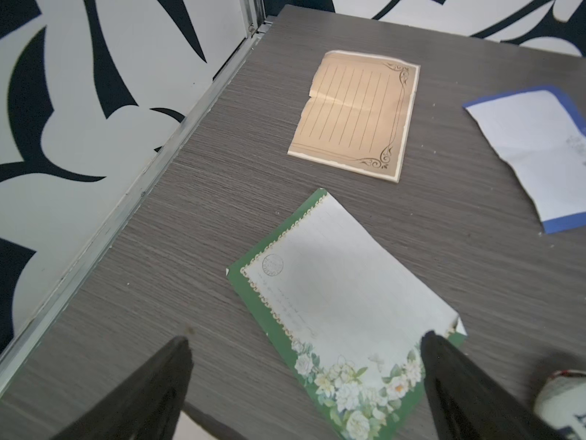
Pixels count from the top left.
**How far back from the lens is the point at (327, 408)? Round it.**
~18 cm

**Of the two, the point at (495, 268) and the point at (81, 160), which one is farther back?**
the point at (81, 160)

**In this picture, how far from the camera is the point at (571, 167)? Round it.**
~25 cm

